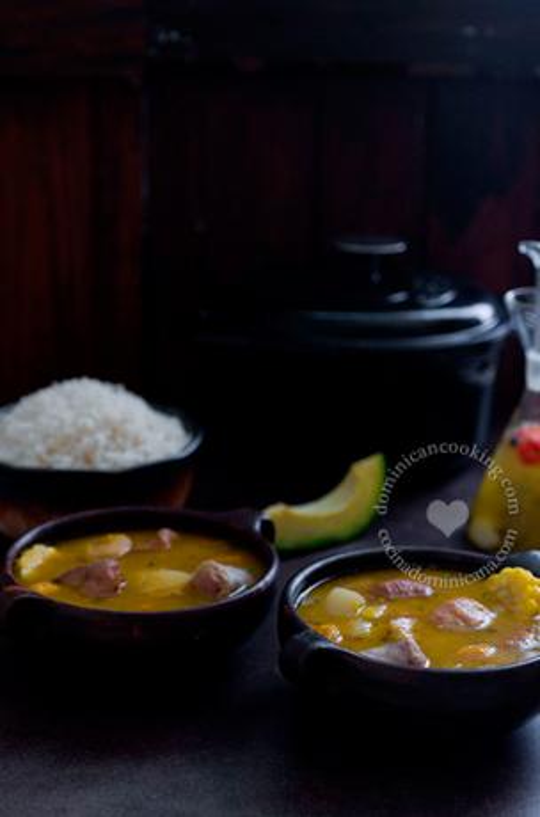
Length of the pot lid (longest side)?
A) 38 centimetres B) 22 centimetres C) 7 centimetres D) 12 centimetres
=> B) 22 centimetres
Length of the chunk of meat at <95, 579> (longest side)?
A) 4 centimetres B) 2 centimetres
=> A) 4 centimetres
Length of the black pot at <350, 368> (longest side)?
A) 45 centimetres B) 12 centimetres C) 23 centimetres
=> C) 23 centimetres
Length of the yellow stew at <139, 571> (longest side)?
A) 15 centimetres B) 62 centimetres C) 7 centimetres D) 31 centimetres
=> A) 15 centimetres
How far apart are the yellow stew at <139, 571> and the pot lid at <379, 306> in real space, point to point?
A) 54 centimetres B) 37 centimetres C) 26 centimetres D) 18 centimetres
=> B) 37 centimetres
